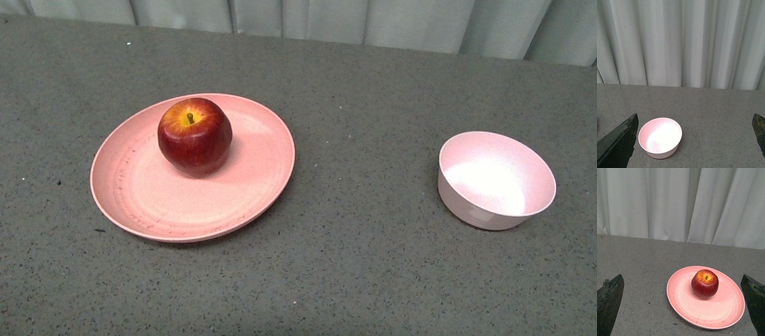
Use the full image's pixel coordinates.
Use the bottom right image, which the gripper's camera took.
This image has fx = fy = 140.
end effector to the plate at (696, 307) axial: 0.191m.
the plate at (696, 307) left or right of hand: Right.
